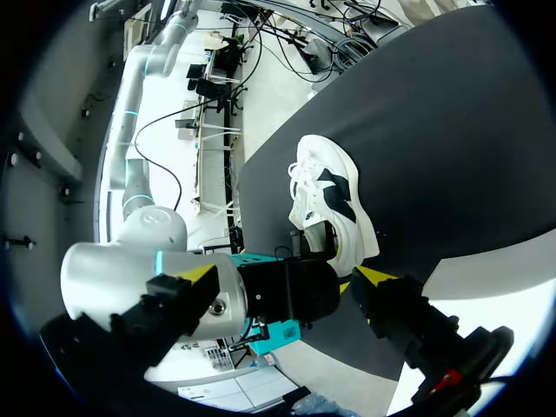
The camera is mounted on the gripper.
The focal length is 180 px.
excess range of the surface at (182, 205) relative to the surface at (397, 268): 2.65 metres
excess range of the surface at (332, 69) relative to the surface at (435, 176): 0.67 metres
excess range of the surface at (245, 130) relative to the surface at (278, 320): 2.68 metres
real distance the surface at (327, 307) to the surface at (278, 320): 0.06 metres
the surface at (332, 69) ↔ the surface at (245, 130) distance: 2.23 metres
